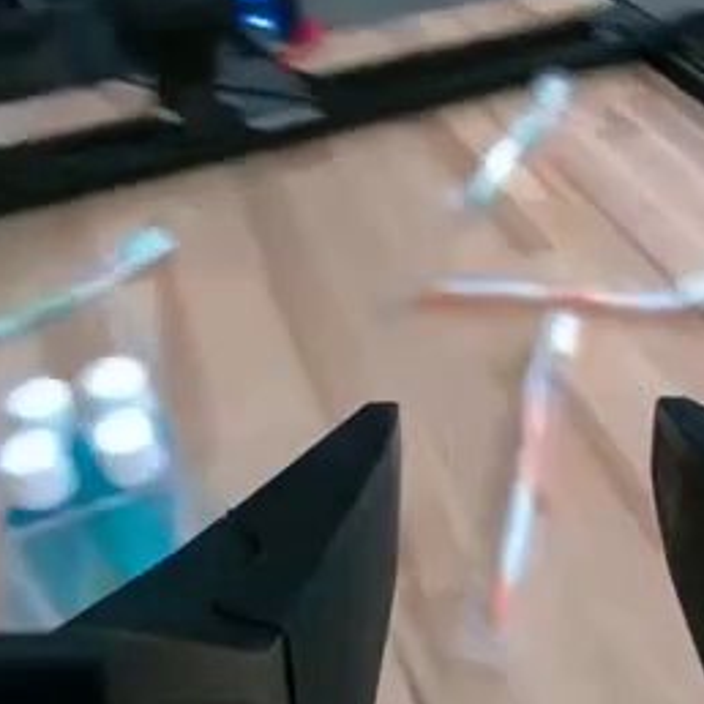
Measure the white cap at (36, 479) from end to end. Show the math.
Actual size ~ 2.9 cm
Edges: (22, 433), (45, 509)
Apparent size = sqrt((45 - 22)**2 + (509 - 433)**2) = 79 px
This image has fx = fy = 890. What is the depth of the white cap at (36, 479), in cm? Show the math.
Depth = focal length * actual size / apparent size = 890 * 2.9 / 79 = 32.7 cm
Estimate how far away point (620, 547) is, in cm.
38.5
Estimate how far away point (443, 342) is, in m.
0.49
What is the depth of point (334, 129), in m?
0.68
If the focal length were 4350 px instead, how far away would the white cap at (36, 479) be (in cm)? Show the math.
Depth = focal length * actual size / apparent size = 4350 * 2.9 / 79 = 159.7 cm
